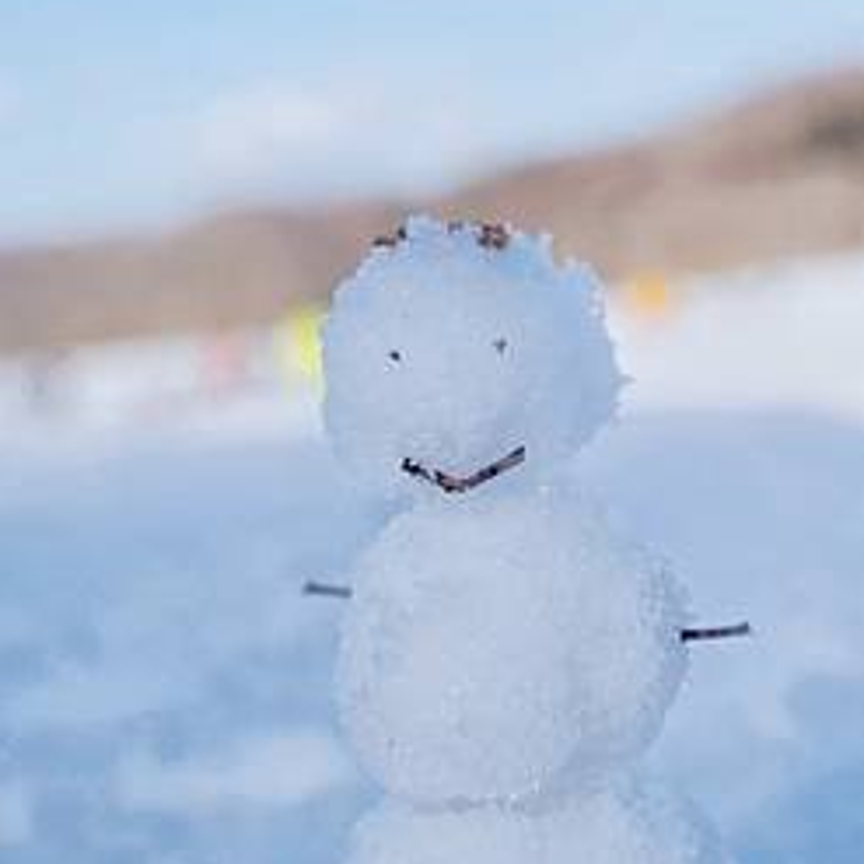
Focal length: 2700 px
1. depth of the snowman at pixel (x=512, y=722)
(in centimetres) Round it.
60cm
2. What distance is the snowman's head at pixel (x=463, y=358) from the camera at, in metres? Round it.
0.60m
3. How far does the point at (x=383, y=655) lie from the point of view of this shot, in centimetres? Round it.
61cm
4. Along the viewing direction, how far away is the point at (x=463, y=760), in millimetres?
601mm
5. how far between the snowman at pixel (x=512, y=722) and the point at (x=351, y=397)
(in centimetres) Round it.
8cm
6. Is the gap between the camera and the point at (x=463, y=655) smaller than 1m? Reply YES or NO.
YES
